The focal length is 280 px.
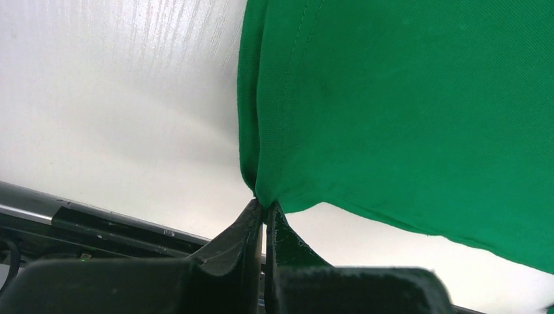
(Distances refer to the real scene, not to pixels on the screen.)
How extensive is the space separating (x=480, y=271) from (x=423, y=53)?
242mm

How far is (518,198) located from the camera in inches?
7.53

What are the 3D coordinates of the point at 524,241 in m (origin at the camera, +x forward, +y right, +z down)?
(0.227, 0.199, 0.067)

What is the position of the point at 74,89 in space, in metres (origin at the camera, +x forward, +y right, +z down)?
(0.139, -0.103, -0.035)

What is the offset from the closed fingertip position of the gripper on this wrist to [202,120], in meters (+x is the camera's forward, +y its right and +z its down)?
(0.002, -0.035, -0.045)

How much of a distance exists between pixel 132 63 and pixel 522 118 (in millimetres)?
200

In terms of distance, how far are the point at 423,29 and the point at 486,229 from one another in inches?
7.07

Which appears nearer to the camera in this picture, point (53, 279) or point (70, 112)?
point (53, 279)

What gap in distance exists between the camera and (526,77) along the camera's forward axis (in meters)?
0.13

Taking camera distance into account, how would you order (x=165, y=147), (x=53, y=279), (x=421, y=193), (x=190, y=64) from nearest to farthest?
(x=53, y=279), (x=190, y=64), (x=165, y=147), (x=421, y=193)

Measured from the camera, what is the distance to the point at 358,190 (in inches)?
7.13

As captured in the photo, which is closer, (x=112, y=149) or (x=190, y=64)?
(x=190, y=64)

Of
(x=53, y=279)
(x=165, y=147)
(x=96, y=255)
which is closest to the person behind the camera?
(x=53, y=279)

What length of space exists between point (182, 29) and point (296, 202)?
0.391 ft

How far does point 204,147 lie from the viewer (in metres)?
0.16

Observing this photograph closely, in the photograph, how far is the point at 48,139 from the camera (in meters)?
0.16

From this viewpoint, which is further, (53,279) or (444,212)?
(444,212)

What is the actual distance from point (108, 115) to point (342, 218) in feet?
0.54

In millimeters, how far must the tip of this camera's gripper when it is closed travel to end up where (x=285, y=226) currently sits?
44

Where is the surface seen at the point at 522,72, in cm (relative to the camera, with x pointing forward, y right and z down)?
(13.0, 11.3, -4.1)

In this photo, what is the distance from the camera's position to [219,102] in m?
0.14

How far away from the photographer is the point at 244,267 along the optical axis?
70 millimetres

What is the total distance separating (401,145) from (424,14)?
6.9 cm

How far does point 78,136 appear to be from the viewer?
0.16m

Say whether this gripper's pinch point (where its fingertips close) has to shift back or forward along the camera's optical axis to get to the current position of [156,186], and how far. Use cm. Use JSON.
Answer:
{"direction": "forward", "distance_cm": 3.8}

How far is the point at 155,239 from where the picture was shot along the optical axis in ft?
0.73

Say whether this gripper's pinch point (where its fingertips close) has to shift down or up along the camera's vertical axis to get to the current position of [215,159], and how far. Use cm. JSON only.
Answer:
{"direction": "up", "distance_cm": 2.4}
